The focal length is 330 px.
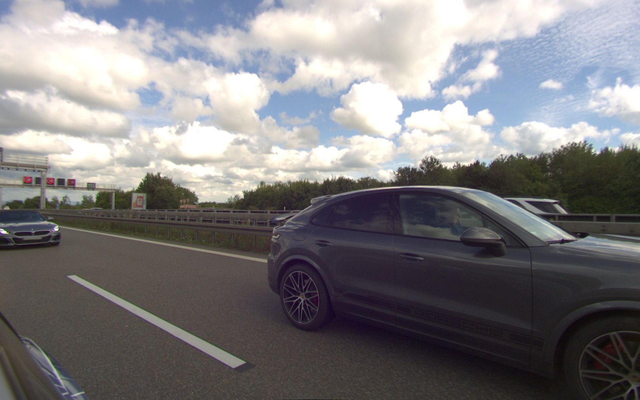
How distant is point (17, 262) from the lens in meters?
9.08

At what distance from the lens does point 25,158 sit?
3827 centimetres

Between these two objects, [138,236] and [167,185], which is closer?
[138,236]

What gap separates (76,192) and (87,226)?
211 ft

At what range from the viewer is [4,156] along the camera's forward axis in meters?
37.0

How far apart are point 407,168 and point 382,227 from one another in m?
54.1

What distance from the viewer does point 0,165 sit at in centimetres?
3616

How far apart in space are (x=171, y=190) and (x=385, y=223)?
74.8 metres

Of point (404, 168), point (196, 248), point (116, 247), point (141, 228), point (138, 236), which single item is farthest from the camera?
point (404, 168)

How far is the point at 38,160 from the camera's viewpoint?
39.3 m

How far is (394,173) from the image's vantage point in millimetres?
56530

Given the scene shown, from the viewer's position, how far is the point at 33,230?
13.8m

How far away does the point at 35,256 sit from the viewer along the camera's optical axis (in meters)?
10.2

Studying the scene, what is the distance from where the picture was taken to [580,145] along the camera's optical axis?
198ft

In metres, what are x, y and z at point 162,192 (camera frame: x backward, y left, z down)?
(-70.12, 32.25, -1.26)

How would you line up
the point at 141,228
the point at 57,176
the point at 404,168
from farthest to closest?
the point at 57,176 → the point at 404,168 → the point at 141,228

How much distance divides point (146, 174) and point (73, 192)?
52.1ft

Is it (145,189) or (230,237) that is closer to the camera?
(230,237)

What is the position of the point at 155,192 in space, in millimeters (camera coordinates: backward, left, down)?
(-70862, 33927, -1406)

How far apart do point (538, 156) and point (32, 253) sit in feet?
273

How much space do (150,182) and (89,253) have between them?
7097 centimetres

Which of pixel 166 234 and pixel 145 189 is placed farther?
pixel 145 189

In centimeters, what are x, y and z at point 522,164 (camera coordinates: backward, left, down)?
(-6743, -4204, -669)
